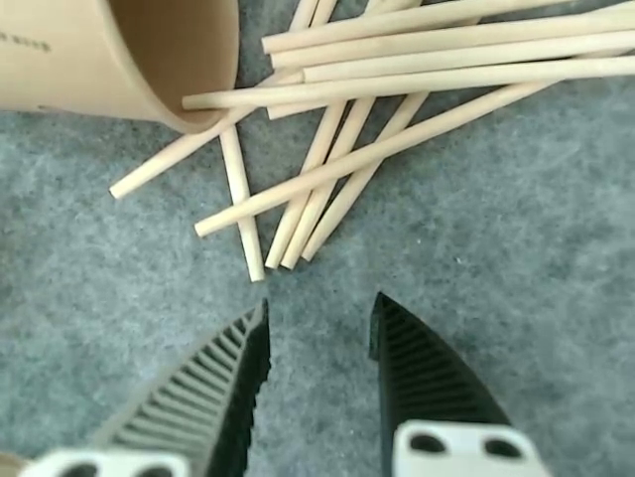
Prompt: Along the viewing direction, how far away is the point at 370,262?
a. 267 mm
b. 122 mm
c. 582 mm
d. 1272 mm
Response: b

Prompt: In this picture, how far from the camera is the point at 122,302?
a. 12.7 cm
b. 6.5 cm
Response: a

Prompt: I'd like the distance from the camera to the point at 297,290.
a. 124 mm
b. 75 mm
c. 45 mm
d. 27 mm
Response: a

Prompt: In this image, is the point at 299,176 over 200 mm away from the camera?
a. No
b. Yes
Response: a

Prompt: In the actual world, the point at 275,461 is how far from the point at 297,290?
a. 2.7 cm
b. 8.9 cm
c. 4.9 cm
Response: c

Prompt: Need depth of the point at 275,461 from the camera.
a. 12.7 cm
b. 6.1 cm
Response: a

